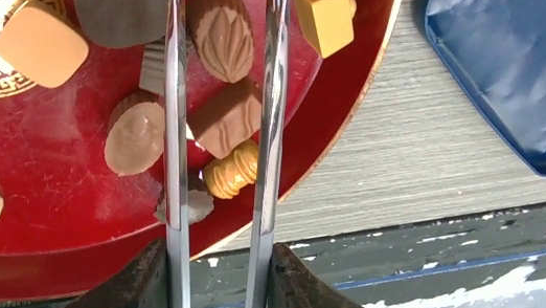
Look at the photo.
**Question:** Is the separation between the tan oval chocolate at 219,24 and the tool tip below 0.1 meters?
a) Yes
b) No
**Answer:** a)

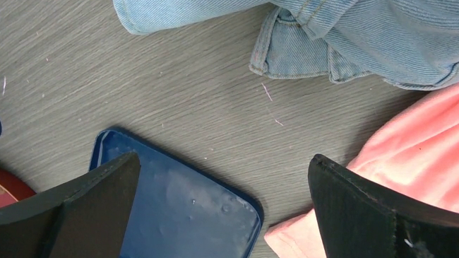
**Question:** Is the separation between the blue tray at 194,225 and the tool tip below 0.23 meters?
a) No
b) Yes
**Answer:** b)

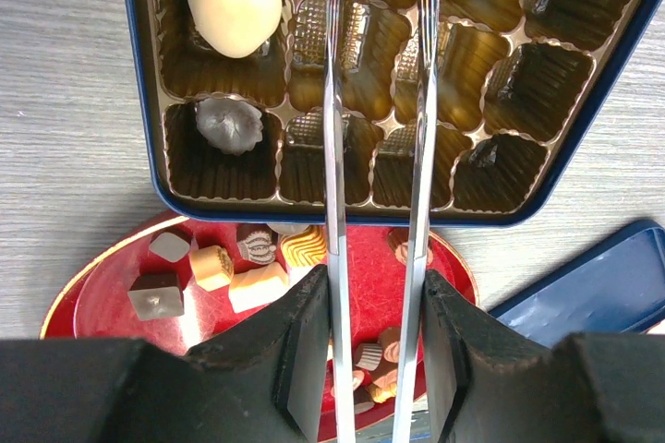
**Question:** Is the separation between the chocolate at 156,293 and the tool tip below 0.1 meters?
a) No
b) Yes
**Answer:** a)

